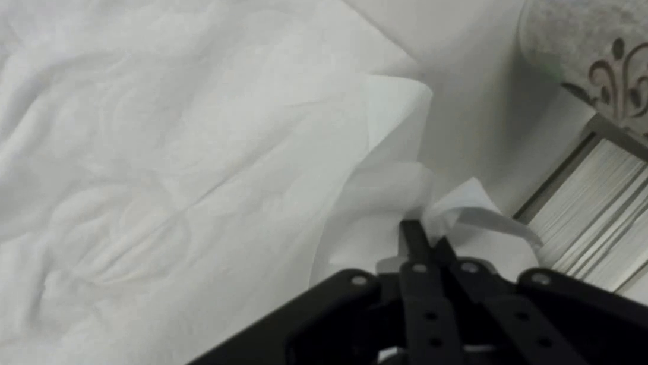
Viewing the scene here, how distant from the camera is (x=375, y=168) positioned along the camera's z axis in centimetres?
18.6

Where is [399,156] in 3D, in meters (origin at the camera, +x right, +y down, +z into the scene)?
(0.033, -0.011, 0.187)

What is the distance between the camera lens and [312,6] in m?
0.202

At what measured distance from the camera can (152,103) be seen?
20.8 cm

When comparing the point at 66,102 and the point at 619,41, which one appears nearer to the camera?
the point at 619,41

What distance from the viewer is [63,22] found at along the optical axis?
18.2 cm

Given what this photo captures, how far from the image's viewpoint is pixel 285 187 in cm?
25.1

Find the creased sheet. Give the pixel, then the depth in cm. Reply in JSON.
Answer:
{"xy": [109, 126], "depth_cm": 20.9}

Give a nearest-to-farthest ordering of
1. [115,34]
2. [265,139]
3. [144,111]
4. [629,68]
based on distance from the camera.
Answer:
1. [629,68]
2. [115,34]
3. [144,111]
4. [265,139]

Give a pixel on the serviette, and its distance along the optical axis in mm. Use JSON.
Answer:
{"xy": [370, 212], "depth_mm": 180}

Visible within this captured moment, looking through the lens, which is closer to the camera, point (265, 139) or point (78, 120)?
point (78, 120)

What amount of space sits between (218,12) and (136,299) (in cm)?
17.3

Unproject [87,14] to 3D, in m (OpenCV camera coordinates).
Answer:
(-0.095, -0.067, 0.182)

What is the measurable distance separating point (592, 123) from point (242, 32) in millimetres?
236

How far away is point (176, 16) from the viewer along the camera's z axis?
19.2 cm

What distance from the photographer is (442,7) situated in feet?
0.721

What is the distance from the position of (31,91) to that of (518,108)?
0.258m

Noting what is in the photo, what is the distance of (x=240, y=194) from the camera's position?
9.65 inches

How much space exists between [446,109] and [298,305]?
0.590 feet
